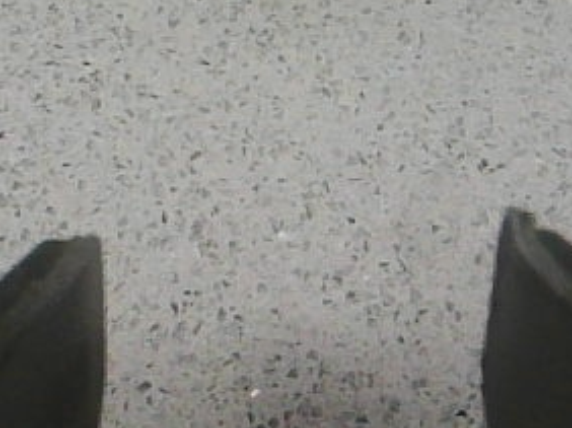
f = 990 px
1. Looking at this photo, what's the depth of the spot at x=467, y=23?
282 mm.
2. i need the depth for the spot at x=234, y=220
262 mm.
3. Could you estimate how far the spot at x=169, y=9 is from the camera?
286 mm.
4. How far away does the spot at x=550, y=23 sit from the point where this was shot?
281 mm.
5. Tell which is farther away: the spot at x=43, y=347 or the spot at x=435, y=17.
The spot at x=435, y=17.
6. From where this photo was taken, how far away is the spot at x=550, y=39?
280 mm.
7. Could you work out the distance between the spot at x=169, y=9 and the spot at x=550, y=39?
110 mm.
8. I'd like to know the distance between the spot at x=234, y=220 and the spot at x=550, y=23.
107 mm.
